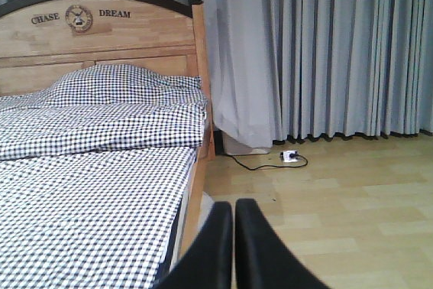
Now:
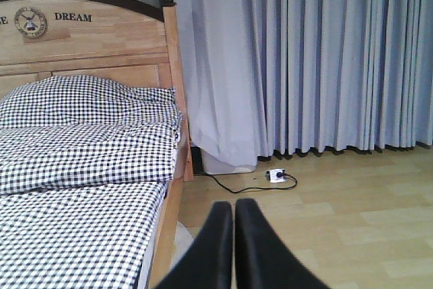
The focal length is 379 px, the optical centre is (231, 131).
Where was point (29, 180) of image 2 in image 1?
[89, 142]
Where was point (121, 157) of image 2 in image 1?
[161, 126]
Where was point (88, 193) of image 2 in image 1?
[136, 153]
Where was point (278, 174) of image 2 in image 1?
[291, 155]
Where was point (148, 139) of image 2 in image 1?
[181, 114]
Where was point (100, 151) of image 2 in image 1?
[143, 122]
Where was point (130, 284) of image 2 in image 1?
[175, 208]
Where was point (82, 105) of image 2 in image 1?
[122, 89]
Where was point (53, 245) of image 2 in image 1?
[115, 184]
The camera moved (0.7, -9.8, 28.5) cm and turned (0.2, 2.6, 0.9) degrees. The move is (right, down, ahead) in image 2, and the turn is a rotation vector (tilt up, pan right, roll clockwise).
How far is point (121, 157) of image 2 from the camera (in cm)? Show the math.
In image 1: (161, 126)
Lens distortion: small
Corrected for the turn = (161, 126) rotated by (-0.2, -2.6, -0.9) degrees = (143, 129)
Shift in y = 129 - 157 = -28 px
Pixels from centre = 129 - 131 = -2 px
Depth = (focal length × move down - pixels from centre × move ahead) / shift = (379 × (-9.8) - (-2) × 28.5) / (-28) = (-3714.2 - (-57)) / (-28) = -3657.2 / (-28) = 130.6 cm
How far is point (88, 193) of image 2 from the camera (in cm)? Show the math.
In image 1: (136, 153)
Lens distortion: small
Corrected for the turn = (136, 153) rotated by (-0.2, -2.6, -0.9) degrees = (118, 156)
Shift in y = 156 - 193 = -37 px
Pixels from centre = 156 - 131 = 25 px
Depth = (focal length × move down - pixels from centre × move ahead) / shift = (379 × (-9.8) - 25 × 28.5) / (-37) = (-3714.2 - 712.5) / (-37) = -4426.7 / (-37) = 119.6 cm
